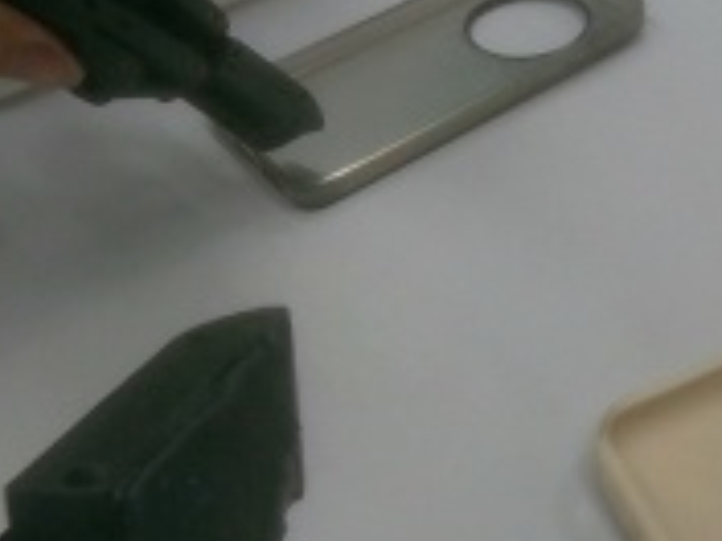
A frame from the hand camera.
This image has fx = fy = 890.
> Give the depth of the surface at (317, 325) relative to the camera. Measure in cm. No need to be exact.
I'd estimate 28cm.
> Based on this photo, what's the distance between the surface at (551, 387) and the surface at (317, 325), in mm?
I get 75mm.
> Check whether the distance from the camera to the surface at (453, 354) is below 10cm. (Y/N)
N.
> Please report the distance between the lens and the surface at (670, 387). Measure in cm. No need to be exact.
The camera is 23cm from the surface at (670, 387).
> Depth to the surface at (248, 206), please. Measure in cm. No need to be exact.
Looks like 32cm.
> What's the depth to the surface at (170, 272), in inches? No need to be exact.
The depth is 12in.
